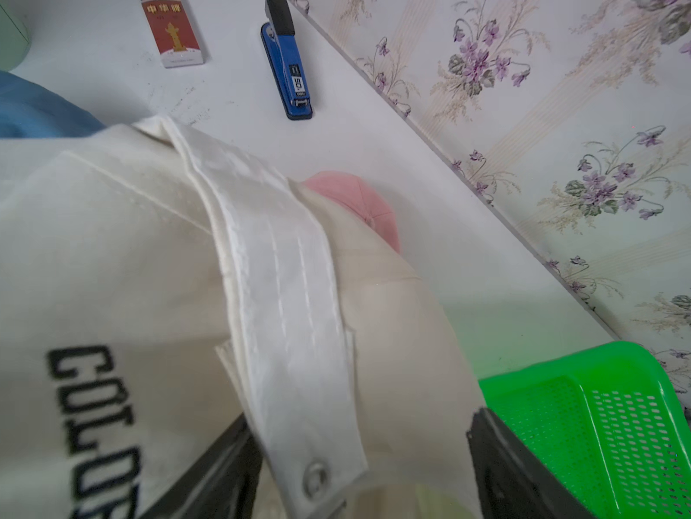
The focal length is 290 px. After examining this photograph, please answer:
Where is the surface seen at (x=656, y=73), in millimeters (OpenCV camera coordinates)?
(320, -178, 277)

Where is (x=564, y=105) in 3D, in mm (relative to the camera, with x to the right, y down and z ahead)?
(273, -178, 344)

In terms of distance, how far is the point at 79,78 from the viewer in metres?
0.36

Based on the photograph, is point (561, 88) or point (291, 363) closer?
point (291, 363)

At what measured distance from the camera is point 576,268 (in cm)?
45.9

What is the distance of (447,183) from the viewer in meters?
0.46

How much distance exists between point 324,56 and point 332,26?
0.223ft

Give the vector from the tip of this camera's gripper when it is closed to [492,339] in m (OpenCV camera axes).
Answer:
(0.201, 0.055, 0.302)

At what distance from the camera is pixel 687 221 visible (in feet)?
1.08

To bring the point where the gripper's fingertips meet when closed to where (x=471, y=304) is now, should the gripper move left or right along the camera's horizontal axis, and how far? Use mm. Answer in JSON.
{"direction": "right", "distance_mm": 174}

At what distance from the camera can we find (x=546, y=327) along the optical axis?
1.398ft

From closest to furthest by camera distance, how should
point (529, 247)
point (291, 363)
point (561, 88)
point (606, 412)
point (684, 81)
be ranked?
point (291, 363), point (684, 81), point (561, 88), point (606, 412), point (529, 247)

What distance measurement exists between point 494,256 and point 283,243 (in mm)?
423

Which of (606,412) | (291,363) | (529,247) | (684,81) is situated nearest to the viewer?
(291,363)

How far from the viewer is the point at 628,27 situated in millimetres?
271

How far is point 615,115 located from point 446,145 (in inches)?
8.57

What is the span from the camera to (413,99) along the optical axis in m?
0.47

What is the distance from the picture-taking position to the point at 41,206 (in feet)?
0.27

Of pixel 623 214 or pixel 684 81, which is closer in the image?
pixel 684 81

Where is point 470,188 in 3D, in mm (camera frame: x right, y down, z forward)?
(220, -116, 495)

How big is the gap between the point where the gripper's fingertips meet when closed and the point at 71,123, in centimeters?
32.2

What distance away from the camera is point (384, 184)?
0.43 meters

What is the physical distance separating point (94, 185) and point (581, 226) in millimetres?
539

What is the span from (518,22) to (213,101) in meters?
0.39

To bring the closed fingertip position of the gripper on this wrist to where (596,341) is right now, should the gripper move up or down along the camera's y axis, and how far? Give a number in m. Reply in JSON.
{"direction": "down", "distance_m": 0.073}

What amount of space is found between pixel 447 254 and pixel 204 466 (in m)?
0.40

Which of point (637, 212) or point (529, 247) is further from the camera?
point (529, 247)
